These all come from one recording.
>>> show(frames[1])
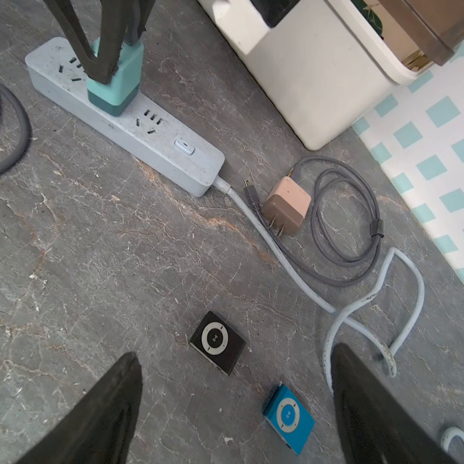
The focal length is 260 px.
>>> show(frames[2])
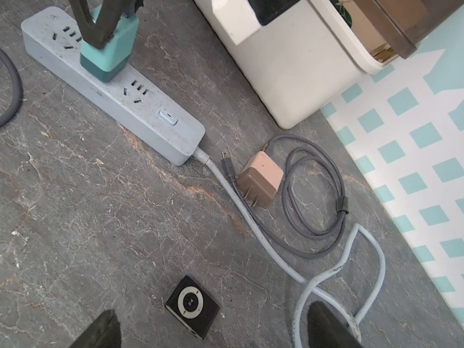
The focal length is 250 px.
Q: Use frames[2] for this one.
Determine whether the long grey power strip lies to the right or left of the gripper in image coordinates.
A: left
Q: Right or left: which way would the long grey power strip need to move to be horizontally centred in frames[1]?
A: right
